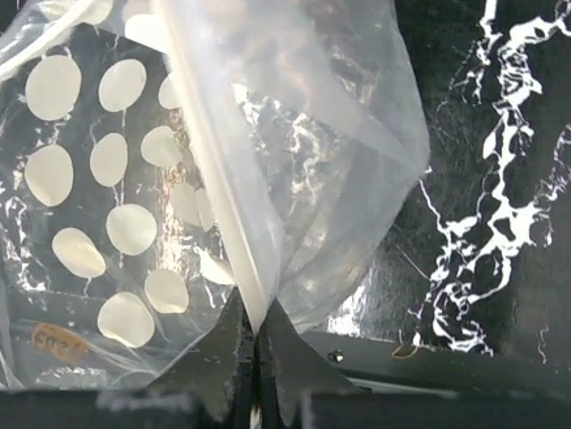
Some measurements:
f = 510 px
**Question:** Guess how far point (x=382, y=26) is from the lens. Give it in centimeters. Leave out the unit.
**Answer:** 32.3

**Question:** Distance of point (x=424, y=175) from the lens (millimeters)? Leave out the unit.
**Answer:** 336

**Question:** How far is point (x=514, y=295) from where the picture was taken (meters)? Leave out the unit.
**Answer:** 0.342

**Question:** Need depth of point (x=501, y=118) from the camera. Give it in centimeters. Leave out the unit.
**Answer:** 32.4

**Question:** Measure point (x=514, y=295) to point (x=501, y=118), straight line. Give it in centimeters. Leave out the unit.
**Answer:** 11.6

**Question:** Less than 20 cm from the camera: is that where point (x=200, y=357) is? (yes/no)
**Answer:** yes

